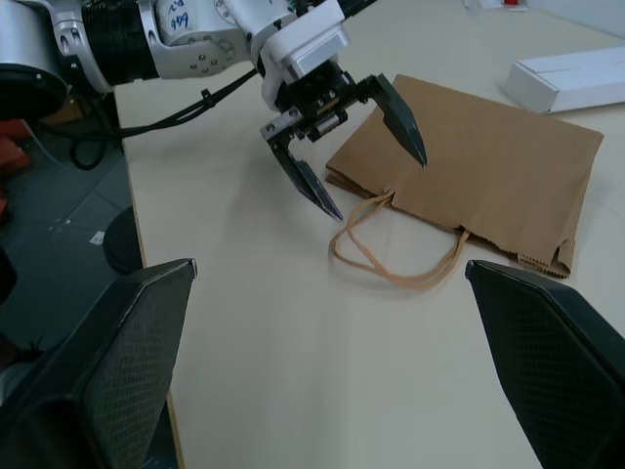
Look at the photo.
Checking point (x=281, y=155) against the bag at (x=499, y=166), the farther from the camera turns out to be the bag at (x=499, y=166).
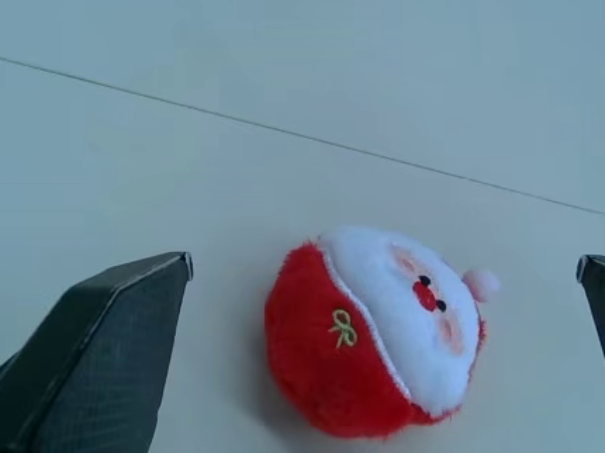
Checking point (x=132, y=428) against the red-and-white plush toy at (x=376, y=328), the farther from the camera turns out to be the red-and-white plush toy at (x=376, y=328).
